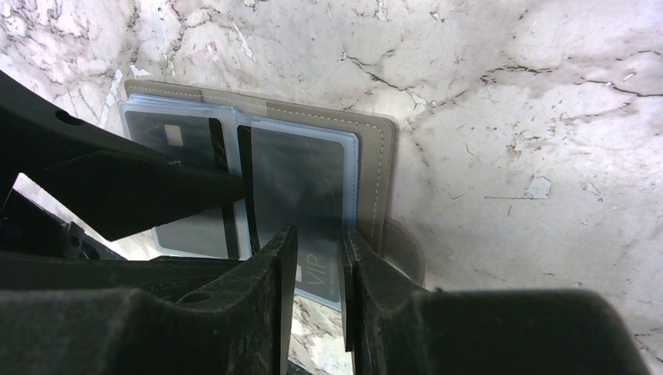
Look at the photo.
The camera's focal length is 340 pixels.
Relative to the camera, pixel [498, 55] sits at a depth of 10.1 cm.
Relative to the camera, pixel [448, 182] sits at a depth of 12.4 cm.
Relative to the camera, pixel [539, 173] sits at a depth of 10.7 cm.
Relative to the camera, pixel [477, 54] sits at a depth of 10.4 cm.
